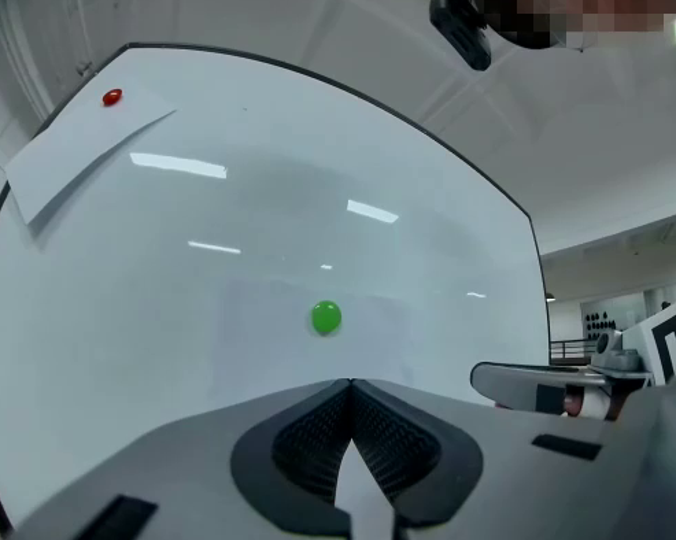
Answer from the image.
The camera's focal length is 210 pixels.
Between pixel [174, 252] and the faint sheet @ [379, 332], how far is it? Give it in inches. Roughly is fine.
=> 8
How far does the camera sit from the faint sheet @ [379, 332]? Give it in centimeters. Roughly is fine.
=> 22
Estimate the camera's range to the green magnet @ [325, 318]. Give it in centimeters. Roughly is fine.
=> 20
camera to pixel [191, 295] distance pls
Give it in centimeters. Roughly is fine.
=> 16
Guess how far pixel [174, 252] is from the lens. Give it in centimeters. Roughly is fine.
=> 16
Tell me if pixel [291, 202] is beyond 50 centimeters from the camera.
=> No.
